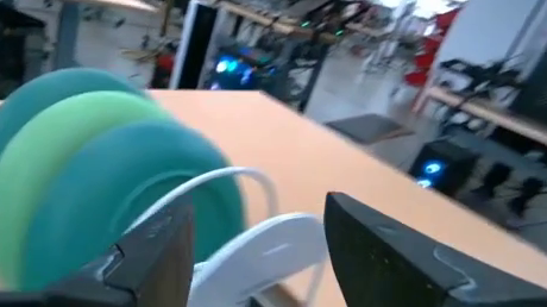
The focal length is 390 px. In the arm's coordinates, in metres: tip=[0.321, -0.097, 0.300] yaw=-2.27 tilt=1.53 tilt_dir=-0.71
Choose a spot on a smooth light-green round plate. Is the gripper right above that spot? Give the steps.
Smooth light-green round plate: at (90, 112)
Spot straight below the gripper: below the image
Gap right in the image ≈ -0.116 m
Gap up in the image ≈ 0.256 m
Image right, in the arm's axes = (cos(yaw), sin(yaw)) = (cos(-2.27), sin(-2.27)) = (-0.644, -0.765)
Image up, in the arm's axes = (-sin(yaw), cos(yaw)) = (0.765, -0.644)
Move = gap right · image right + gap up · image up = -0.116 · (-0.644, -0.765) + 0.256 · (0.765, -0.644) = (0.271, -0.076) m
Target = tip + move = (0.321, -0.097) + (0.271, -0.076) = (0.592, -0.173) m
Distance to move = √(0.271² + (-0.076)²) = 0.281 m
Lined up (within 0.02 m)? 0.281 ≥ 0.02, so no
